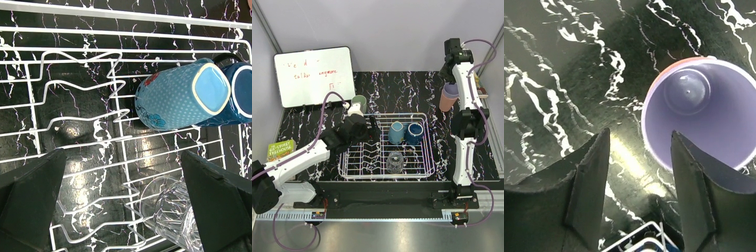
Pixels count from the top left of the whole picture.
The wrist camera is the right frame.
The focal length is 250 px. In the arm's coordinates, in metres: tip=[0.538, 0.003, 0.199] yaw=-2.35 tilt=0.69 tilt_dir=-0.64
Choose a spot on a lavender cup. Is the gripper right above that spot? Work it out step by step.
Lavender cup: at (714, 108)
Where the gripper would land: (657, 93)
Gap right in the picture ~ 0.067 m
Gap up in the picture ~ -0.010 m
Picture right, in the arm's axes = (cos(yaw), sin(yaw)) = (cos(-2.35), sin(-2.35)) = (-0.703, -0.711)
Picture up, in the arm's axes = (-sin(yaw), cos(yaw)) = (0.711, -0.703)
Move = gap right * picture right + gap up * picture up = 0.067 * (-0.703, -0.711) + (-0.010) * (0.711, -0.703) = (-0.054, -0.041) m
New position = tip + move = (0.538, 0.003) + (-0.054, -0.041) = (0.484, -0.038) m
Distance to move = sqrt((-0.054)**2 + (-0.041)**2) = 0.068 m
Lined up (within 0.02 m)? 0.068 >= 0.02, so no
